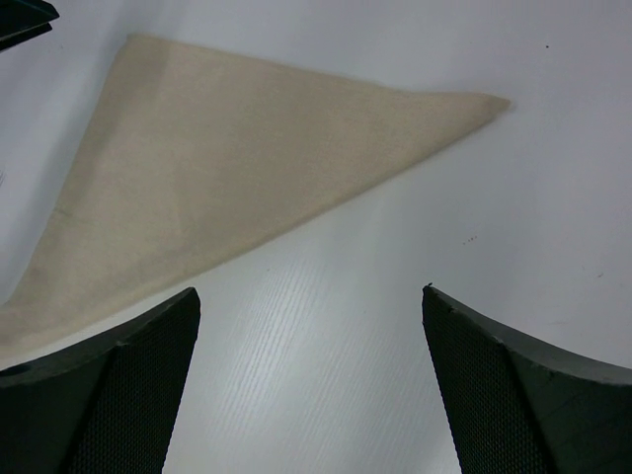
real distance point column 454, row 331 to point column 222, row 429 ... 346 mm
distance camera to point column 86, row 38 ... 548 mm
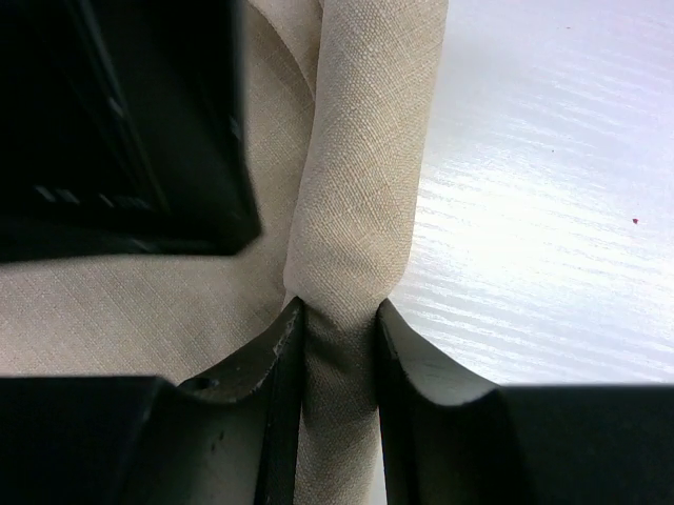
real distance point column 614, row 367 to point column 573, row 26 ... 133 mm
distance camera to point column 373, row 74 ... 127 mm
